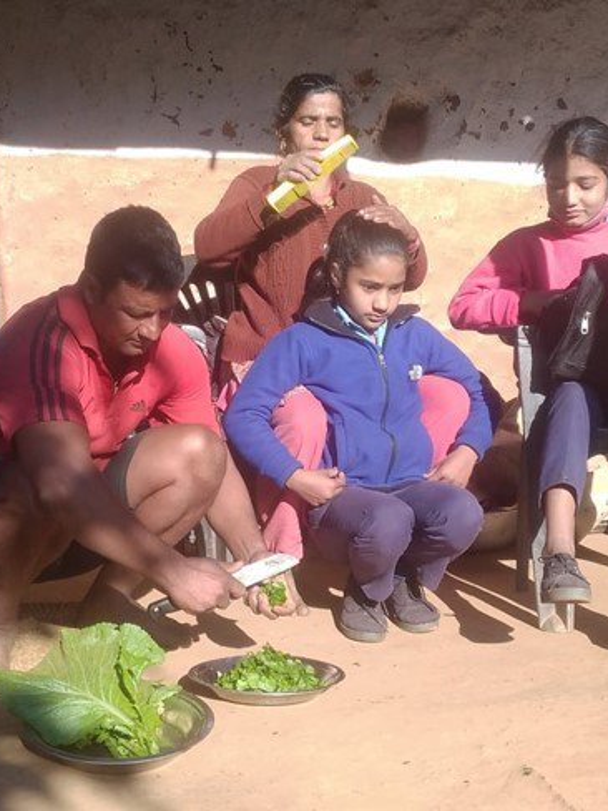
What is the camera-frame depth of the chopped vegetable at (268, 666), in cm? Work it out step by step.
Edges: (217, 674), (321, 679)
Actual size across the view: about 25.4 cm
Size in pixels = sqrt((321 - 217)^2 + (679 - 674)^2) = 104 px
Focal length: about 1320 px
Distance from the camera = focal length * actual size / size in pixels = 1320 * 25.4 / 104 = 322.4 cm
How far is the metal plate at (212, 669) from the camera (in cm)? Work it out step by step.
Edges: (183, 679), (339, 683)
Actual size across the view: about 38.4 cm
Size in pixels = sqrt((339 - 183)^2 + (683 - 679)^2) = 156 px
Distance from the camera = focal length * actual size / size in pixels = 1320 * 38.4 / 156 = 324.9 cm
